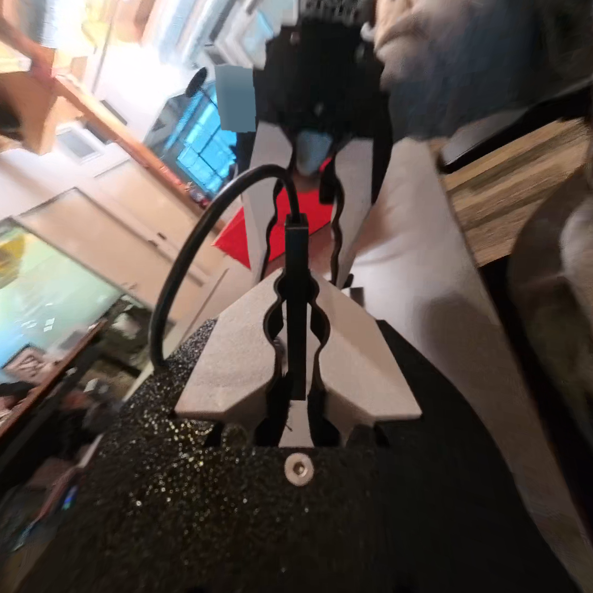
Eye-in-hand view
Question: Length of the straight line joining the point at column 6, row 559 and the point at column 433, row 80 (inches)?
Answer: 31.3

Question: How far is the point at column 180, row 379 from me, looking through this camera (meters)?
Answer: 0.072

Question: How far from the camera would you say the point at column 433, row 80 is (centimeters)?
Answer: 18.8

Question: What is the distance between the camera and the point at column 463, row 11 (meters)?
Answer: 0.171

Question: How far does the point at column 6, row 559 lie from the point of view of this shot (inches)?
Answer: 14.6

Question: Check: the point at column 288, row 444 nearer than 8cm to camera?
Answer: no

